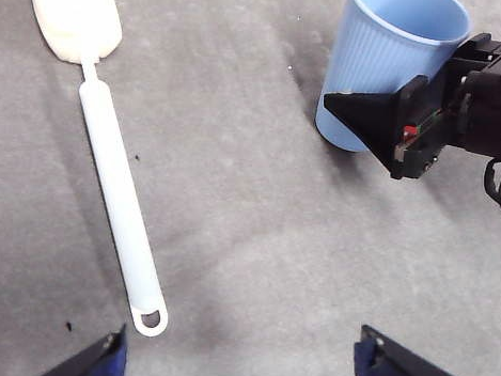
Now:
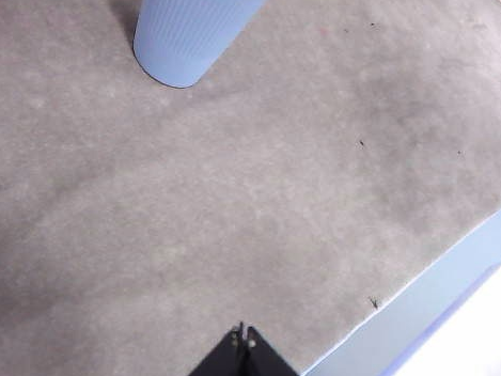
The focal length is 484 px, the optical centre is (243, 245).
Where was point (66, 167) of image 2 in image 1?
[243, 221]
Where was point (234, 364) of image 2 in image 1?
on the gripper
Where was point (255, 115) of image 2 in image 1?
[422, 191]
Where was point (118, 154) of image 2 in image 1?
[288, 214]
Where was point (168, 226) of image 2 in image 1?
[325, 289]
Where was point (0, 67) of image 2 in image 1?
[202, 129]
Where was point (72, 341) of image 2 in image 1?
out of view
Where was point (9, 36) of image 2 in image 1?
[212, 103]
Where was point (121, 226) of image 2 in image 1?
[282, 282]
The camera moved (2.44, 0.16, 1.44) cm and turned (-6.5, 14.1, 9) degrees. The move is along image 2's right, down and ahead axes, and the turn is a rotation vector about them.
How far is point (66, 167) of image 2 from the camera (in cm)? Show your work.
Match in image 1: (243, 221)
Lens distortion: small
With the camera's turn undone = (243, 221) rotated by (6.5, -14.1, -9) degrees = (113, 174)
Disparity in x = 113 − 66 = 47 px
Pixels from centre = 113 − 243 = -130 px
Depth = (focal length × move right − pixels from centre × move ahead) / disparity = (484 × 2.44 − (-130) × 1.44) / 47 = (1180.96 − (-187.2)) / 47 = 1368.16 / 47 = 29.1 cm
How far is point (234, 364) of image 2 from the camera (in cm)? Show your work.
Match in image 1: it moves with the camera, so can't triangulate
Depth ≈ 10.8 cm
